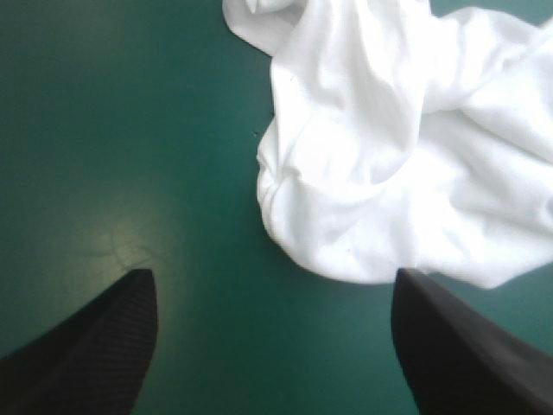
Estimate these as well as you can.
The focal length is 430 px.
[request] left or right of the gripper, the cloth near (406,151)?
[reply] Right.
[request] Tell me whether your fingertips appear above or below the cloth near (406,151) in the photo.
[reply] Below.
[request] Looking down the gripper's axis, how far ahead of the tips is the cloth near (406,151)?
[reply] 90 mm.
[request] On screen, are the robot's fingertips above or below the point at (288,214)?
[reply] Below.
